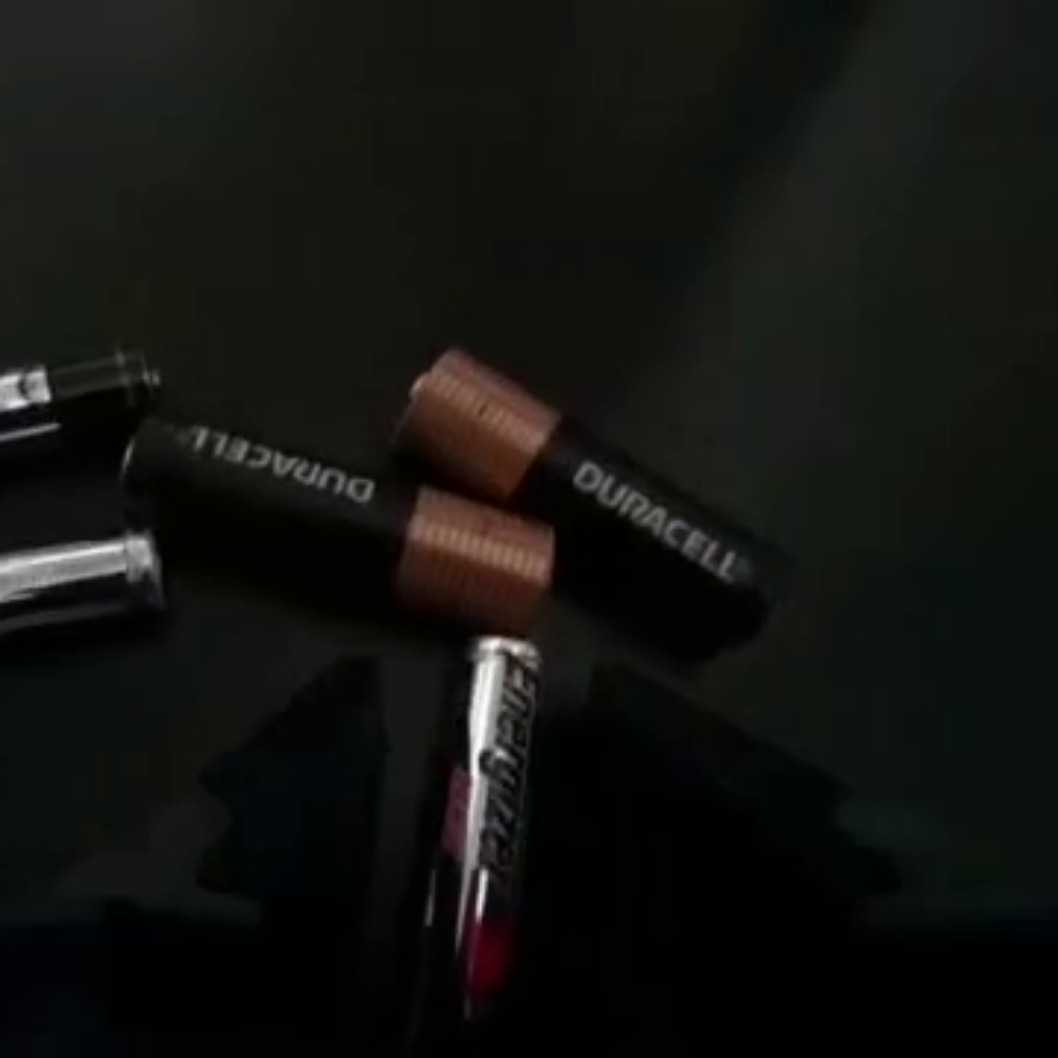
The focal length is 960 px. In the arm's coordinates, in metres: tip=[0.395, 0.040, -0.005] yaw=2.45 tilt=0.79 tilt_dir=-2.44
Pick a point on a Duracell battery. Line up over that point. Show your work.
Duracell battery: at (348, 533)
Going straight down, the gripper lands at: (479, 703)
Offset right in the picture ≈ -0.018 m
Offset up in the picture ≈ 0.012 m
Picture right, in the arm's axes = (cos(yaw), sin(yaw)) = (cos(2.45), sin(2.45)) = (-0.770, 0.638)
Picture up, in the arm's axes = (-sin(yaw), cos(yaw)) = (-0.638, -0.770)
Move = offset right * picture right + offset up * picture up = -0.018 * (-0.770, 0.638) + 0.012 * (-0.638, -0.770) = (0.006, -0.021) m
Goal = tip + move = (0.395, 0.040) + (0.006, -0.021) = (0.401, 0.019) m
Distance to move = sqrt(0.006^2 + (-0.021)^2) = 0.022 m
Lined up before the move (within 0.02 m)? 0.022 >= 0.02, so no
